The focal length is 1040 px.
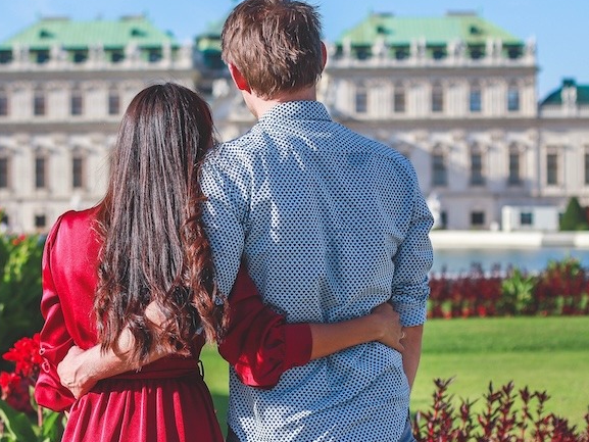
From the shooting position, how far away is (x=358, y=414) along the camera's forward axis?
2285 millimetres

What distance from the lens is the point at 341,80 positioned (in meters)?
49.6

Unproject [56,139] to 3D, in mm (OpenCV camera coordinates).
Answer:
(-11620, -4006, 50288)

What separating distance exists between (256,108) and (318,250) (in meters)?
0.39

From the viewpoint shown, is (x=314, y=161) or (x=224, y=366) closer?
(x=314, y=161)

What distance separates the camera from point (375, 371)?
2333mm

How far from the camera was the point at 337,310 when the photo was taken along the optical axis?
7.61 ft

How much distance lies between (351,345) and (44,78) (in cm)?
4953

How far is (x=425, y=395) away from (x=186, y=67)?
42936mm

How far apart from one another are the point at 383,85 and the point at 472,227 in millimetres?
7937

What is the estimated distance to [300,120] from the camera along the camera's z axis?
235 cm

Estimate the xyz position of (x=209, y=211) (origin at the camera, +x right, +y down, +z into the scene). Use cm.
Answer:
(-18, -2, 220)

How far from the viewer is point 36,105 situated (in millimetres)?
50299

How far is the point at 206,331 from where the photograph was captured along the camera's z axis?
2.20m

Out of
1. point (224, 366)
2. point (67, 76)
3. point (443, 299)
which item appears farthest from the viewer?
point (67, 76)

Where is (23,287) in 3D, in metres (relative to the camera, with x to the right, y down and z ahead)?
(-2.33, 0.57, 8.85)

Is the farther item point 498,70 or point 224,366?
point 498,70

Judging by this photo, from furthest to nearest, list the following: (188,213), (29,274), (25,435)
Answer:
(29,274) > (25,435) > (188,213)

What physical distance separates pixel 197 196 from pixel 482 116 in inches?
1937

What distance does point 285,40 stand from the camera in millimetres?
2246

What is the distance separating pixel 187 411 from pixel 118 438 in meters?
0.16

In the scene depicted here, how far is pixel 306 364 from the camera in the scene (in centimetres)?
227

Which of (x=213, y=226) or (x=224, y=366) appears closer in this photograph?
(x=213, y=226)
